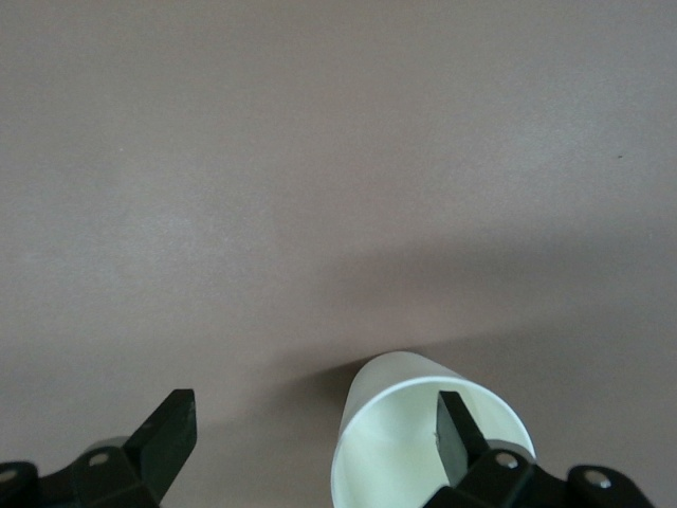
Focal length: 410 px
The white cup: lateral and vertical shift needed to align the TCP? 4.5cm right / 5.4cm down
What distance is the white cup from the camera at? 21.7cm
